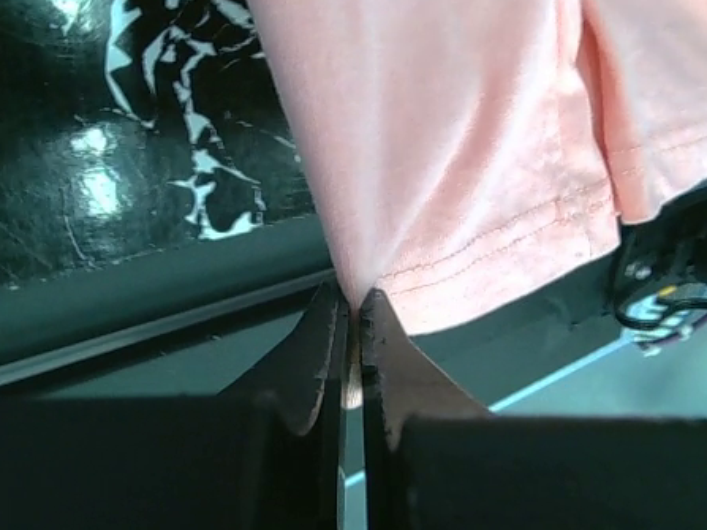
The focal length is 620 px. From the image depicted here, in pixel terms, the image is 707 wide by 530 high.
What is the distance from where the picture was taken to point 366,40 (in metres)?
0.138

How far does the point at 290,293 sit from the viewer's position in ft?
0.842

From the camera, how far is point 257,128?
0.686ft

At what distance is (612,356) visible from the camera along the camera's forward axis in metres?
0.454

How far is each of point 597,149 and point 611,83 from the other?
2.4cm

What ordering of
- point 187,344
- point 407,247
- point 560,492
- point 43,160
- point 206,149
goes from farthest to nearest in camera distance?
point 187,344 > point 206,149 > point 43,160 > point 407,247 > point 560,492

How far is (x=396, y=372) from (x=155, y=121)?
13.2cm

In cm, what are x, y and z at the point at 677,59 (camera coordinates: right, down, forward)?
(11.7, -7.4, 21.4)

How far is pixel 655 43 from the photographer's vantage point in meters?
0.209

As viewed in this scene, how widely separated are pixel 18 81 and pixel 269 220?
96mm

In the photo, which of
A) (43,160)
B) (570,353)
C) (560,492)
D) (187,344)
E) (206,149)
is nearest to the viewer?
(560,492)

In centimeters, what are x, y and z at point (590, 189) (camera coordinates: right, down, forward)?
(7.7, -2.5, 19.6)

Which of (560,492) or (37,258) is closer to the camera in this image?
(560,492)

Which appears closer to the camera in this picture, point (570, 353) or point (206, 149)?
point (206, 149)

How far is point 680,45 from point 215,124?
0.166m

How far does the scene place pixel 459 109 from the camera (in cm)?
15.8

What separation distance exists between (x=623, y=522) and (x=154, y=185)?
190mm

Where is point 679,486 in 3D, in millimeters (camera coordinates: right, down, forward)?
(16, 11, 31)

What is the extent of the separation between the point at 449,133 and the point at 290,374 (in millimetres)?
88

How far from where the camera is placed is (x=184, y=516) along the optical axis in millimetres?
35

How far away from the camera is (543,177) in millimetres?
181

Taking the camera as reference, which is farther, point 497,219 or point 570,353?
point 570,353

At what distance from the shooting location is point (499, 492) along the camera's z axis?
0.121 ft
